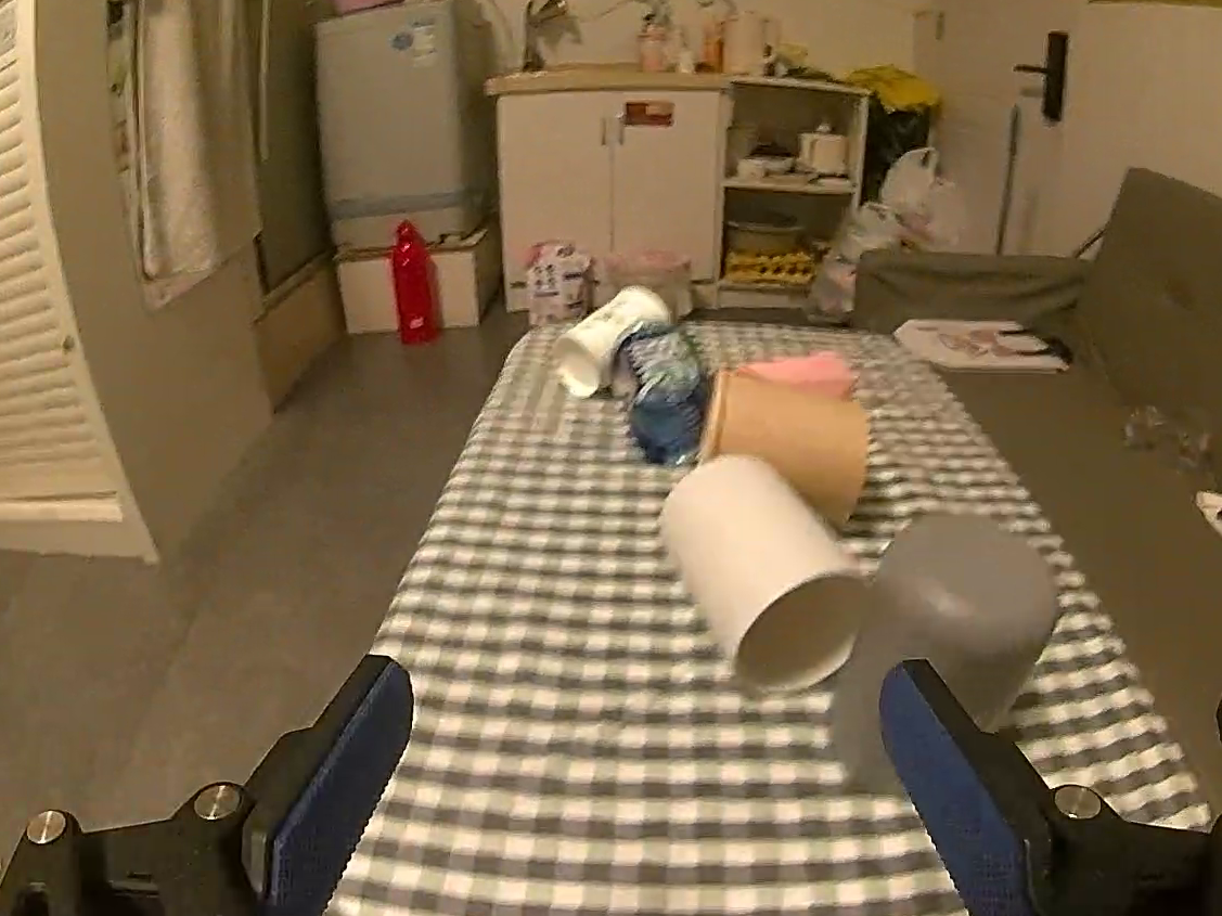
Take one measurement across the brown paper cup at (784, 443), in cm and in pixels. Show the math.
Actual size: about 9.1 cm
Edge pixels: (708, 424), (868, 465)
Apparent size = sqrt((868 - 708)^2 + (465 - 424)^2) = 165 px
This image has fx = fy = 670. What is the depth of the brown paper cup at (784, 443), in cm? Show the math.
Distance from the camera = focal length * actual size / apparent size = 670 * 9.1 / 165 = 37.0 cm
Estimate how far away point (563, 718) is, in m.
0.27
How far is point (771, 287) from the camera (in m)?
2.20
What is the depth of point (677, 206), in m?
2.04
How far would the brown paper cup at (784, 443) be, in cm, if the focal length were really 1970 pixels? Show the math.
Distance from the camera = focal length * actual size / apparent size = 1970 * 9.1 / 165 = 108.6 cm
